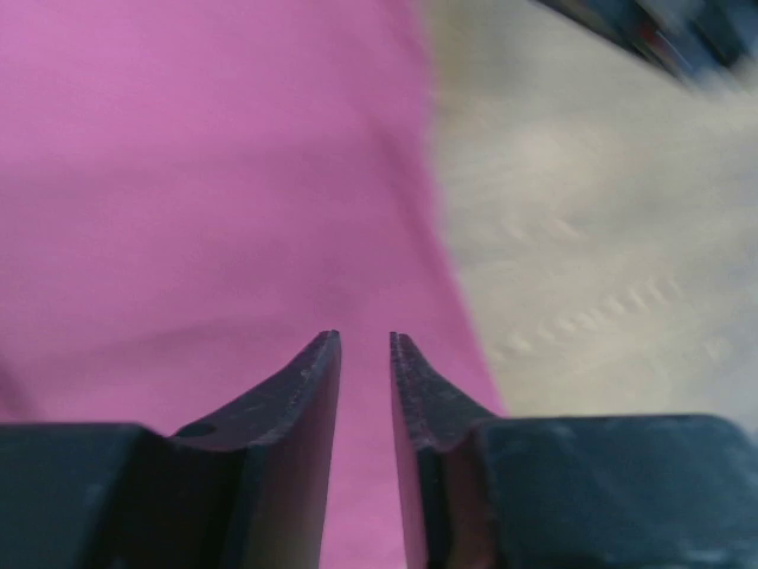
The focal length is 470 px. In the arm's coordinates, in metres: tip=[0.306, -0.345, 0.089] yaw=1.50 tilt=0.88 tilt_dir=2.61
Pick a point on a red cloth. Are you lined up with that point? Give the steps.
Red cloth: pixel (217, 192)
Going straight down, the gripper lands at: (295, 308)
Error right in the image ≈ -0.033 m
Error up in the image ≈ 0.051 m
Image right, in the arm's axes = (cos(yaw), sin(yaw)) = (cos(1.50), sin(1.50)) = (0.071, 0.997)
Image up, in the arm's axes = (-sin(yaw), cos(yaw)) = (-0.997, 0.071)
Move = error right × image right + error up × image up = -0.033 × (0.071, 0.997) + 0.051 × (-0.997, 0.071) = (-0.053, -0.029) m
New position = tip + move = (0.306, -0.345) + (-0.053, -0.029) = (0.253, -0.374) m
Length of the move = √((-0.053)² + (-0.029)²) = 0.060 m
Lined up (within 0.02 m)? 0.060 ≥ 0.02, so no
